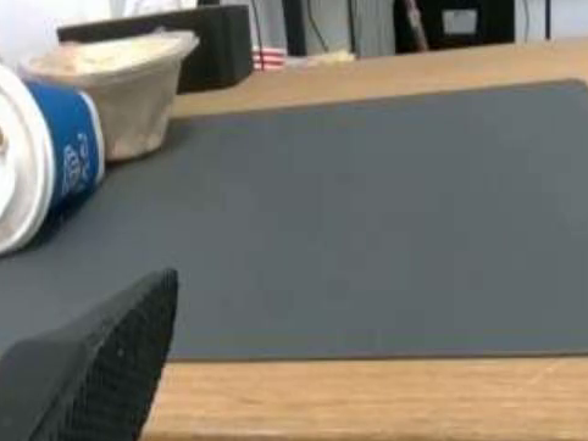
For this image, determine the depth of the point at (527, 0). 101.3 inches
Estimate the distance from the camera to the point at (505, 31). 103.4 inches
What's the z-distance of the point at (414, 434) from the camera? 6.9 inches
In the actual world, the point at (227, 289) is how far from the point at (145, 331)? 7.2 inches
